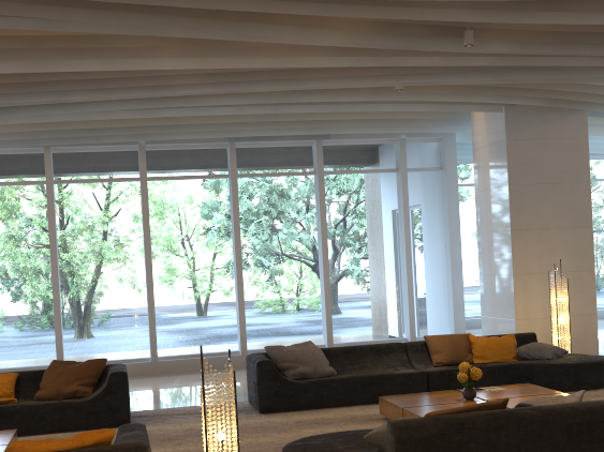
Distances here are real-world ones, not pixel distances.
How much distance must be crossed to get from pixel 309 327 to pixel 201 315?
1738 millimetres

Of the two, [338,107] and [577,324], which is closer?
[338,107]

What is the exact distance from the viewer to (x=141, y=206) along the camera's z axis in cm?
1476

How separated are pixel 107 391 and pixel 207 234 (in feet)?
18.1

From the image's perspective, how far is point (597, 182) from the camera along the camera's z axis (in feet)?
67.2

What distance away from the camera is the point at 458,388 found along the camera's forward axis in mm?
10415

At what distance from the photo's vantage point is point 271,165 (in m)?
15.2

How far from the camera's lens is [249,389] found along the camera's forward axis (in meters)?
10.5

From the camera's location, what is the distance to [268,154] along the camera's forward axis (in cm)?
1518

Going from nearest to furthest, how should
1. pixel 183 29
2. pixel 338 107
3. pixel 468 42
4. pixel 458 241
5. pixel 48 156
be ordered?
pixel 183 29 < pixel 468 42 < pixel 338 107 < pixel 48 156 < pixel 458 241

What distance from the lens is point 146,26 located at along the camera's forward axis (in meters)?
7.50

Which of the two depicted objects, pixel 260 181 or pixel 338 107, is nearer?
pixel 338 107

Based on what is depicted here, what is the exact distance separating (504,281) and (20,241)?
717cm

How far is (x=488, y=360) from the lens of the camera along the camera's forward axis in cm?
1081

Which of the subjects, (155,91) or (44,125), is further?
(44,125)

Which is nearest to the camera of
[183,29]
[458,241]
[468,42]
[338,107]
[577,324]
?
[183,29]

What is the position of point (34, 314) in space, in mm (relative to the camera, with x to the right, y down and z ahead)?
(-4008, 1335, 14376)

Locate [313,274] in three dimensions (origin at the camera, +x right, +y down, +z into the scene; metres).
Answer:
(0.19, 0.79, 15.24)

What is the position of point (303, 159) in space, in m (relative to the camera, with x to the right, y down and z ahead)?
(0.02, -1.07, 15.29)

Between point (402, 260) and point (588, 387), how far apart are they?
5.58m

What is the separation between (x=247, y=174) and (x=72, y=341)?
3708mm

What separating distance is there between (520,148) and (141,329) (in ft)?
20.7

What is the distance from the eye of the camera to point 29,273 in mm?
14392
